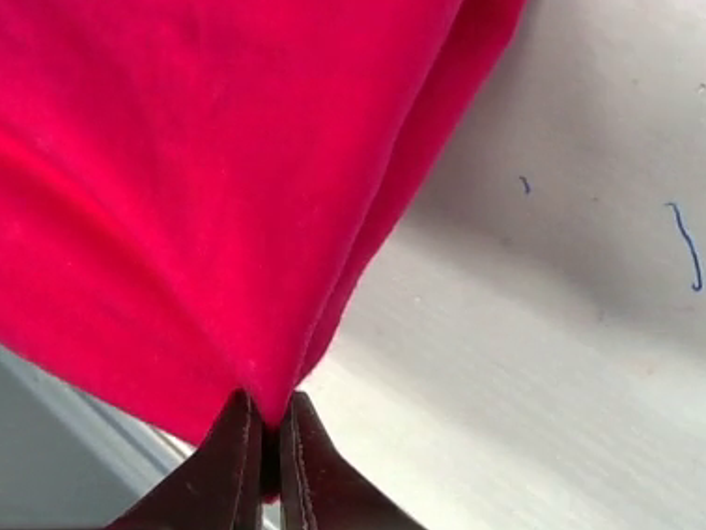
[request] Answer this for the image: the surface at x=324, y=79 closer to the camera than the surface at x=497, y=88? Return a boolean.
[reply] true
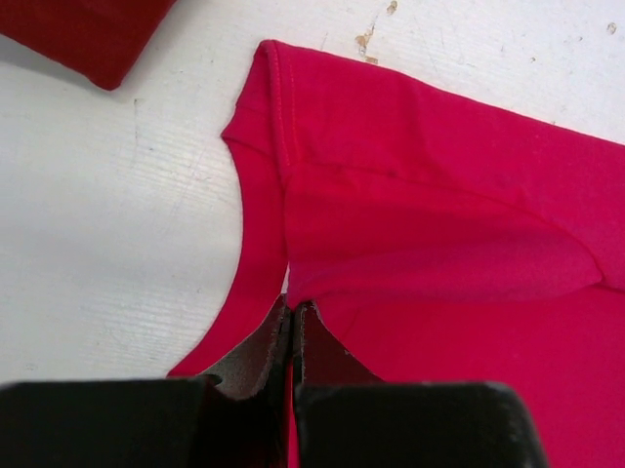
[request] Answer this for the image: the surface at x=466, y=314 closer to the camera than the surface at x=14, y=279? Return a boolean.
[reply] false
